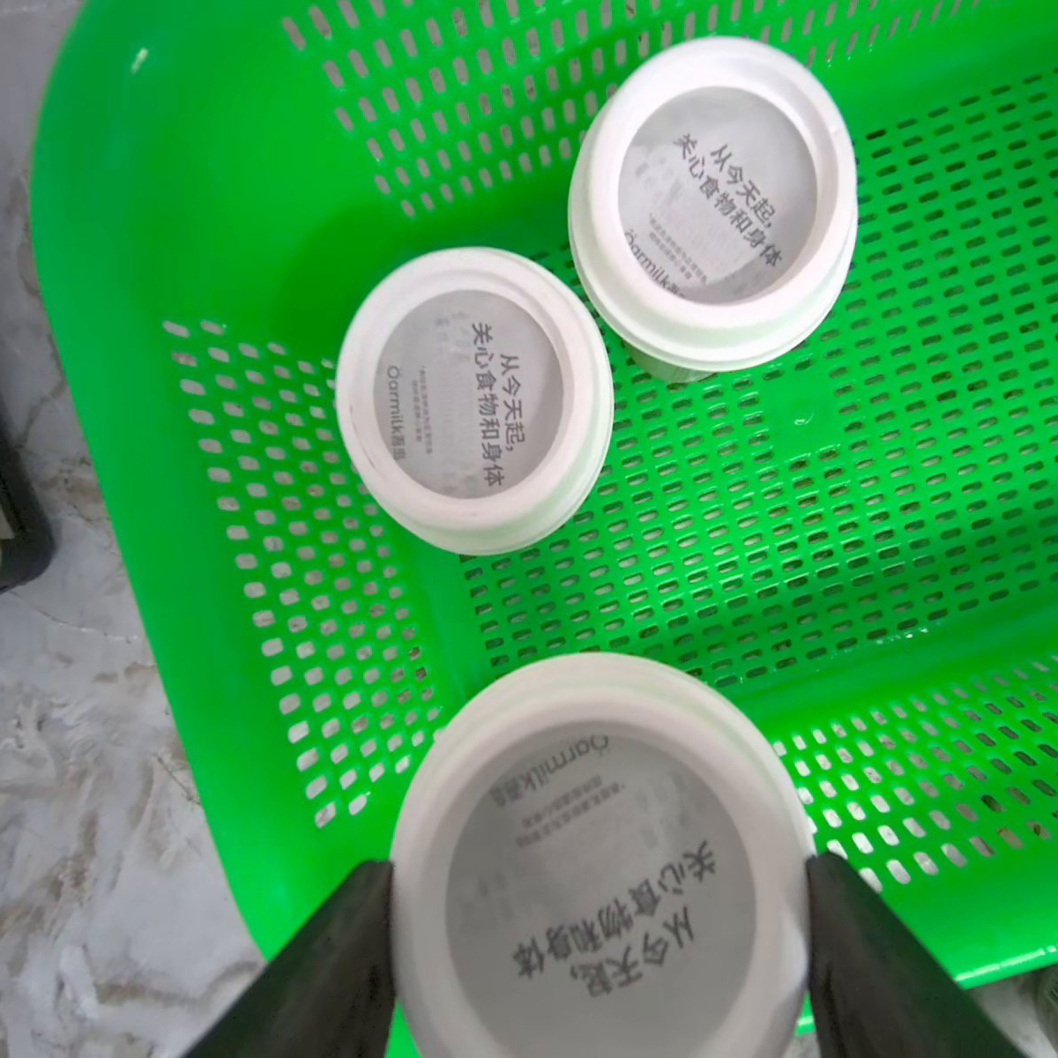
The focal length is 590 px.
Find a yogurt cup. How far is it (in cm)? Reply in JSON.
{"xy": [476, 391], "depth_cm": 14.6}
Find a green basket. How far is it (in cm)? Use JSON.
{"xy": [1046, 545], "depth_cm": 21.7}
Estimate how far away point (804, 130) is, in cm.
14.0
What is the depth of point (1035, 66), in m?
0.209
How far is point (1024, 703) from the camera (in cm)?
19.4
